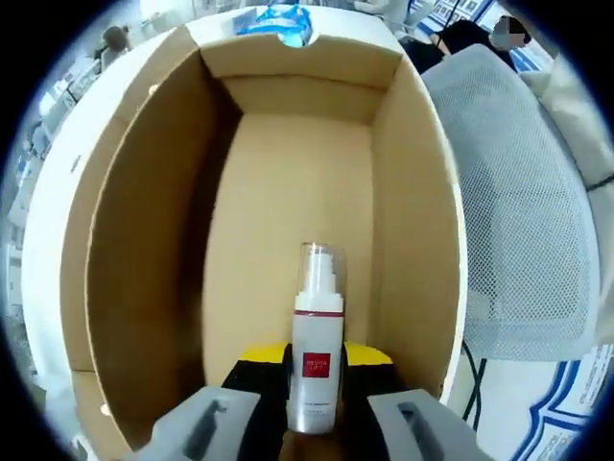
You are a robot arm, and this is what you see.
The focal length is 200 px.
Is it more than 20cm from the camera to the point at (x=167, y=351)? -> no
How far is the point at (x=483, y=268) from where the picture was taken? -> approx. 17.3cm
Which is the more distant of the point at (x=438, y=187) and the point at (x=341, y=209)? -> the point at (x=341, y=209)
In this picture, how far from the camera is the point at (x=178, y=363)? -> approx. 10.6cm
